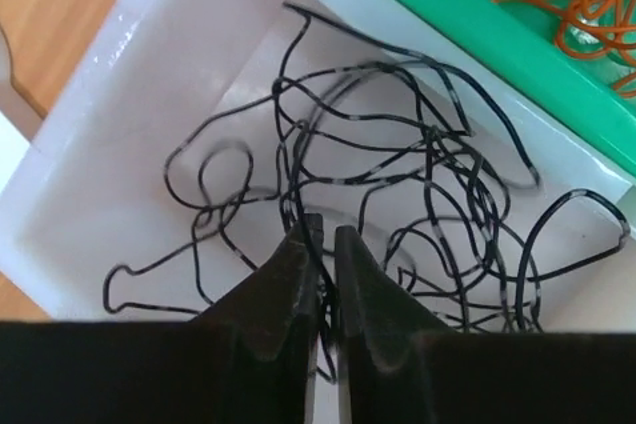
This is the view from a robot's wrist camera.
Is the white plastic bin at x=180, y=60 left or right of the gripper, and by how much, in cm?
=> 4.1 centimeters to the left
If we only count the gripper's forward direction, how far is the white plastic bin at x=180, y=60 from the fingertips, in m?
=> 0.041 meters
